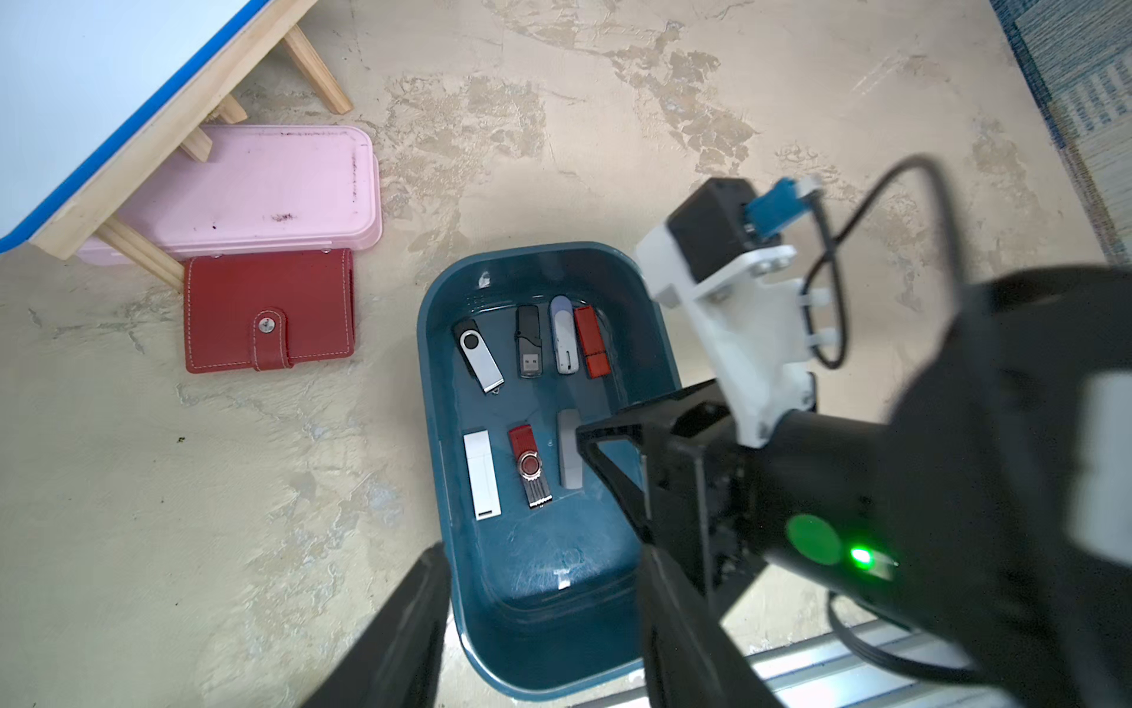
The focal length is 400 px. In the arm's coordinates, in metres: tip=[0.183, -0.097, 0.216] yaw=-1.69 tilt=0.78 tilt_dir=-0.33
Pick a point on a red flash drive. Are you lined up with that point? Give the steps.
Red flash drive: pixel (583, 313)
Going straight down, the gripper lands at: (493, 503)
Offset right in the picture ≈ 0.067 m
Offset up in the picture ≈ 0.136 m
Picture right, in the arm's axes = (cos(yaw), sin(yaw)) = (cos(-1.69), sin(-1.69)) = (-0.119, -0.993)
Picture up, in the arm's axes = (-sin(yaw), cos(yaw)) = (0.993, -0.119)
Move = offset right × picture right + offset up × picture up = 0.067 × (-0.119, -0.993) + 0.136 × (0.993, -0.119) = (0.127, -0.083) m
New position = tip + move = (0.183, -0.097) + (0.127, -0.083) = (0.310, -0.180) m
Distance to move = √(0.127² + (-0.083)²) = 0.152 m
Lined up (within 0.02 m)? 0.152 ≥ 0.02, so no
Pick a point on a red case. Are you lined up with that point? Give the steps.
Red case: pixel (292, 288)
Going straight down, the gripper lands at: (493, 503)
Offset right in the picture ≈ -0.146 m
Offset up in the picture ≈ 0.137 m
Picture right, in the arm's axes = (cos(yaw), sin(yaw)) = (cos(-1.69), sin(-1.69)) = (-0.119, -0.993)
Picture up, in the arm's axes = (-sin(yaw), cos(yaw)) = (0.993, -0.119)
Move = offset right × picture right + offset up × picture up = -0.146 × (-0.119, -0.993) + 0.137 × (0.993, -0.119) = (0.153, 0.129) m
New position = tip + move = (0.183, -0.097) + (0.153, 0.129) = (0.336, 0.032) m
Distance to move = √(0.153² + 0.129²) = 0.200 m
Lined up (within 0.02 m)? 0.200 ≥ 0.02, so no
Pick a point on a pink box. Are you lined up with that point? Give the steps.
Pink box: pixel (285, 190)
Going straight down, the gripper lands at: (493, 503)
Offset right in the picture ≈ -0.157 m
Offset up in the picture ≈ 0.201 m
Picture right, in the arm's axes = (cos(yaw), sin(yaw)) = (cos(-1.69), sin(-1.69)) = (-0.119, -0.993)
Picture up, in the arm's axes = (-sin(yaw), cos(yaw)) = (0.993, -0.119)
Move = offset right × picture right + offset up × picture up = -0.157 × (-0.119, -0.993) + 0.201 × (0.993, -0.119) = (0.218, 0.132) m
New position = tip + move = (0.183, -0.097) + (0.218, 0.132) = (0.401, 0.035) m
Distance to move = √(0.218² + 0.132²) = 0.255 m
Lined up (within 0.02 m)? 0.255 ≥ 0.02, so no
